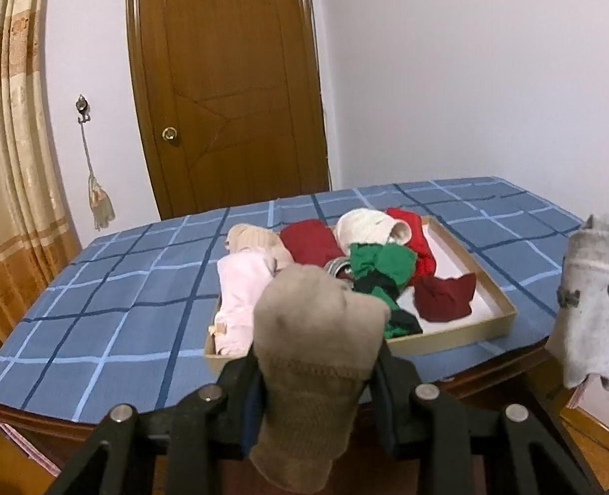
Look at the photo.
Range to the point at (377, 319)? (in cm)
Approximately 10.4 cm.
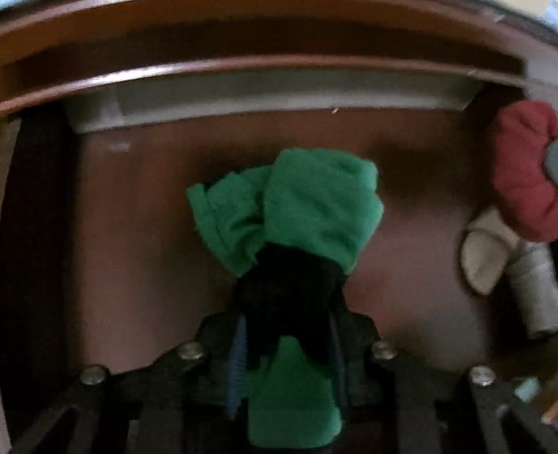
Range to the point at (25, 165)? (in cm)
Approximately 15.1 cm.
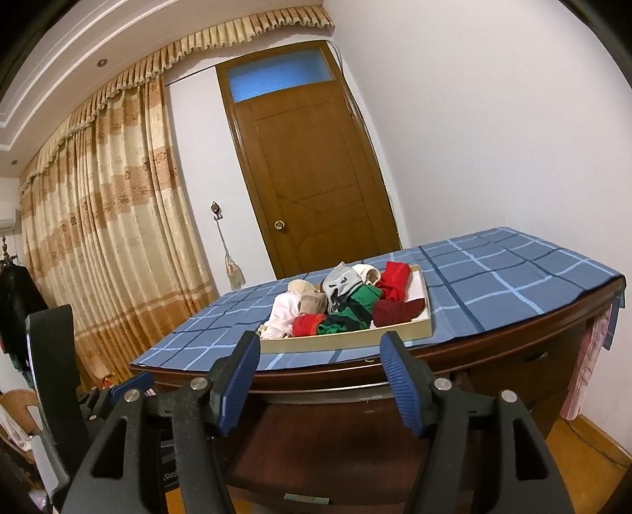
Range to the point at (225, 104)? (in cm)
Approximately 138.8 cm.
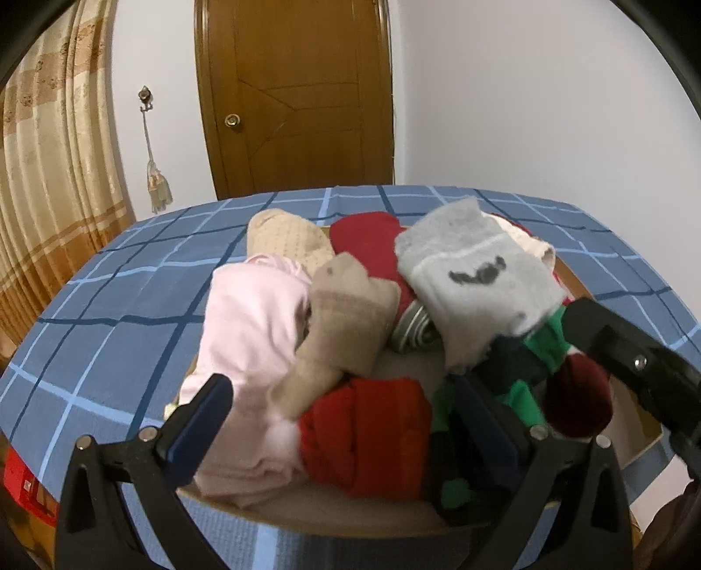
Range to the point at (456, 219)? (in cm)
Approximately 14.3 cm.
